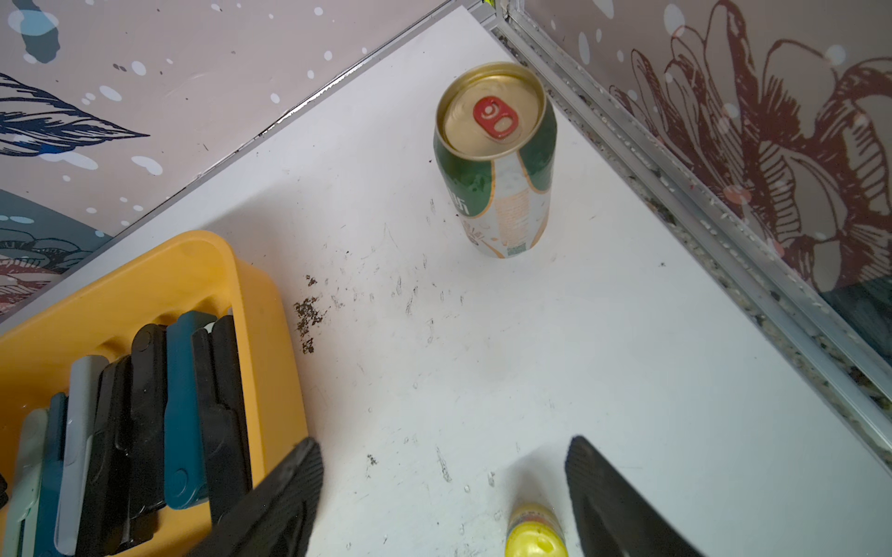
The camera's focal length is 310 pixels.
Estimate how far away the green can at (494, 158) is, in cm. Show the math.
Physical span ≈ 6.1 cm
Edge pixels: (434, 153), (553, 164)
Span in the image = √((553 - 434)² + (164 - 153)²) = 120 px
Depth = focal length × physical span / span in the image = 310 × 6.1 / 120 = 15.8 cm
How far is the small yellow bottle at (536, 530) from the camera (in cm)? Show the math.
Physical span ≈ 2.9 cm
Edge pixels: (508, 530), (560, 530)
Span in the image = 560 - 508 = 52 px
Depth = focal length × physical span / span in the image = 310 × 2.9 / 52 = 17.3 cm
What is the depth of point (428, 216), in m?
0.28
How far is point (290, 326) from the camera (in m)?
0.28
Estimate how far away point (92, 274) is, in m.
0.37
